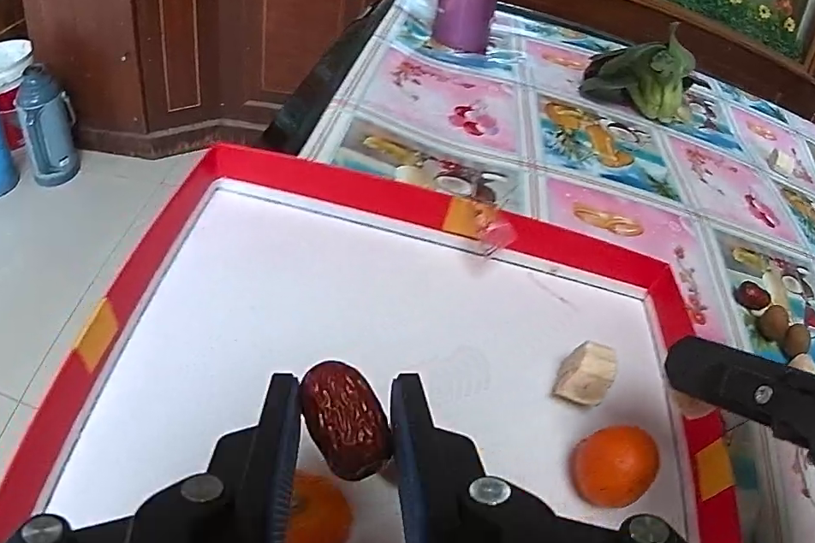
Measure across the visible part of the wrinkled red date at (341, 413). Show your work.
Actual size ≈ 2.8 cm
Opposite edges: (317, 364), (373, 475)
Size in the image = √((373 - 317)² + (475 - 364)²) = 124 px
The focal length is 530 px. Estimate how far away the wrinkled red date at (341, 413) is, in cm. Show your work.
Depth = focal length · actual size / size in the image = 530 · 2.8 / 124 = 12.0 cm
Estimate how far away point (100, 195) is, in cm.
143.0
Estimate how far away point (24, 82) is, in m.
1.256
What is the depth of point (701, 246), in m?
0.320
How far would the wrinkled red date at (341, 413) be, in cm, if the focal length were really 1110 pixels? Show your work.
Depth = focal length · actual size / size in the image = 1110 · 2.8 / 124 = 25.1 cm
